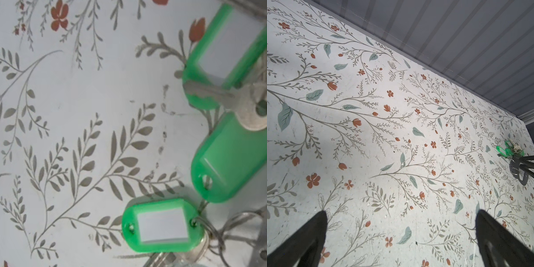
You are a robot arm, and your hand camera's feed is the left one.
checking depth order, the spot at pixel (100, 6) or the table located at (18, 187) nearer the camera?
spot at pixel (100, 6)
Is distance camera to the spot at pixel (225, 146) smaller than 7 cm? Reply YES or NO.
NO
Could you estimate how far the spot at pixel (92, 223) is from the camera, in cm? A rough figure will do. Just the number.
17
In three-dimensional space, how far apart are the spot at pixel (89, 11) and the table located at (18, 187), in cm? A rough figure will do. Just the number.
12
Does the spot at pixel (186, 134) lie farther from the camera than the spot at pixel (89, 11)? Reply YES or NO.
NO
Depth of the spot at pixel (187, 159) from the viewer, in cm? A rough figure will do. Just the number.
12
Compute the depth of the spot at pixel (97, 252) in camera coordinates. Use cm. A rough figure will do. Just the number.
17
